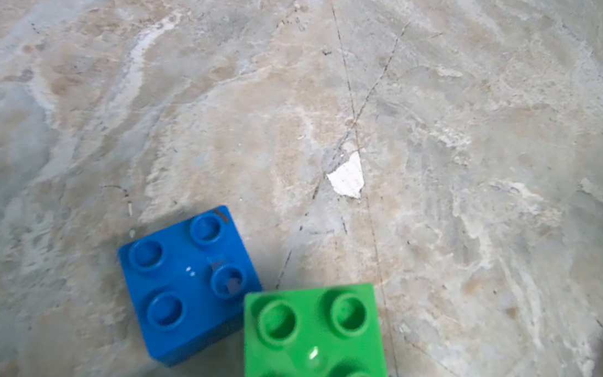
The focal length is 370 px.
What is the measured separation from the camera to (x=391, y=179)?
0.155 m

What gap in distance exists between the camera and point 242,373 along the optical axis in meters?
0.119

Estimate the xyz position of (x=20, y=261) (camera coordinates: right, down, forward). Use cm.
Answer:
(-8.7, 2.1, 13.4)

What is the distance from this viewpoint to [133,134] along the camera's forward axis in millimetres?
158

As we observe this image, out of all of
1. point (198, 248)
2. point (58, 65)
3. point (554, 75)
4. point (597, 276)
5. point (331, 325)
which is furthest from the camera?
point (554, 75)

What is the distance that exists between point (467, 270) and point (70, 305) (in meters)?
0.135

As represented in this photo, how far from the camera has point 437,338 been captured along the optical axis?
0.125 m

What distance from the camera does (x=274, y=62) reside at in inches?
7.13

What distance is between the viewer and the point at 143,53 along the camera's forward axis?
17.8 cm

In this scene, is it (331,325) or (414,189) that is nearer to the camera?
(331,325)

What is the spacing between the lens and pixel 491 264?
139 millimetres

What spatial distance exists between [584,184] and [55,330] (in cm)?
21.5

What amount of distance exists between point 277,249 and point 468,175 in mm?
90

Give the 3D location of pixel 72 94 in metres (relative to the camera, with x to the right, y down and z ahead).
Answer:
(-0.089, -0.036, 0.165)

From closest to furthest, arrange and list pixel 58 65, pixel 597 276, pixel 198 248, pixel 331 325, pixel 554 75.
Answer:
pixel 331 325 → pixel 198 248 → pixel 597 276 → pixel 58 65 → pixel 554 75

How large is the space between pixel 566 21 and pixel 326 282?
0.751 feet

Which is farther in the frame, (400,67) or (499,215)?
(400,67)

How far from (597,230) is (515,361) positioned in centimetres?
7.5

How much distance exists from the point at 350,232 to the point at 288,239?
0.024 metres

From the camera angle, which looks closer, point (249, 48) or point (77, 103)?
point (77, 103)

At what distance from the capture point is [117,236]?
13.8 cm

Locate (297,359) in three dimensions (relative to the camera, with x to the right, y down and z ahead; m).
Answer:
(0.000, 0.037, 0.086)

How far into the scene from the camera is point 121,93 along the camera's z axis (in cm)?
16.7
